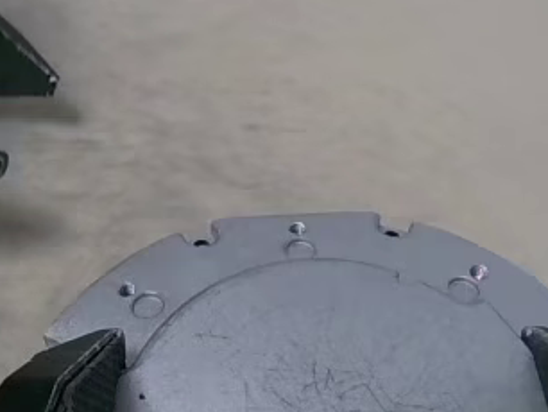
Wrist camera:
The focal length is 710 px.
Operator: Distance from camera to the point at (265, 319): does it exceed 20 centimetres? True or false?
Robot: False
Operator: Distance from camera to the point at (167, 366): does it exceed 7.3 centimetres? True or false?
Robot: True
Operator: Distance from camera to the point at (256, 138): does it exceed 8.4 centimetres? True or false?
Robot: True
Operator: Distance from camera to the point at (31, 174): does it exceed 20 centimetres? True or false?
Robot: False
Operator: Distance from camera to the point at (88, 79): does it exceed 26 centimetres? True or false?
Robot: False
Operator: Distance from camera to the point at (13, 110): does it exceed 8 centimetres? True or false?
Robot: True
